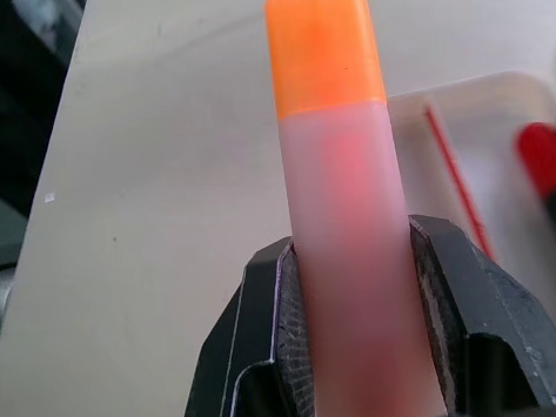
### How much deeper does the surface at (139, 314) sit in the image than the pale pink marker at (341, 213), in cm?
7.9

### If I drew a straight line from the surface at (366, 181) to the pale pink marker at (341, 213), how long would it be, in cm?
0.8

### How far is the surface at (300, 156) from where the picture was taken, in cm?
9.4

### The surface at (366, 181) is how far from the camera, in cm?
9.1

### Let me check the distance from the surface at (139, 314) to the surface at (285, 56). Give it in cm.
11.2

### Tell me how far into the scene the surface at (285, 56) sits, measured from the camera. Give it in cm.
9.7

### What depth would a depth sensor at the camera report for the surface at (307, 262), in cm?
9.1

